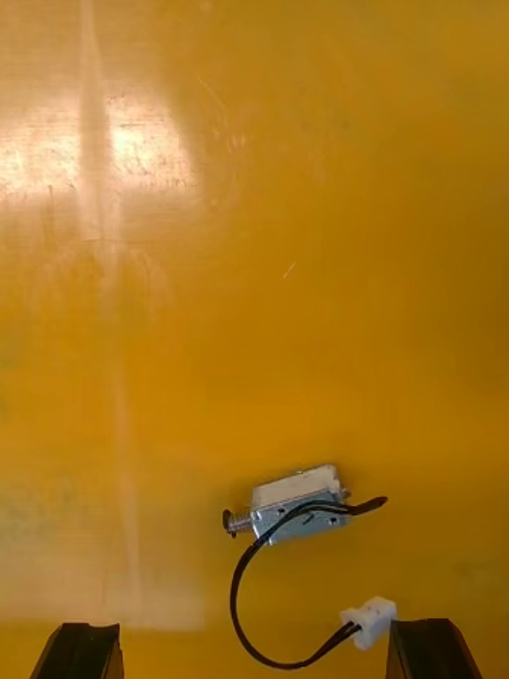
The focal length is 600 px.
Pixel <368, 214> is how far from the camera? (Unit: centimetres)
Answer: Close to 12.3 cm.
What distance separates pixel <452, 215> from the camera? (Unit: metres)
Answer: 0.123 m or so.
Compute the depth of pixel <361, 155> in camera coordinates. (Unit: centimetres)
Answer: Close to 12.1 cm.
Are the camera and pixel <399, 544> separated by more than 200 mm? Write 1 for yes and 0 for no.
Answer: 0
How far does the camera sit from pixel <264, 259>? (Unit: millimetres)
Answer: Approximately 126 mm.
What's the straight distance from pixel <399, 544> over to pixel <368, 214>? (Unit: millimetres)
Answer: About 79 mm, straight-line.
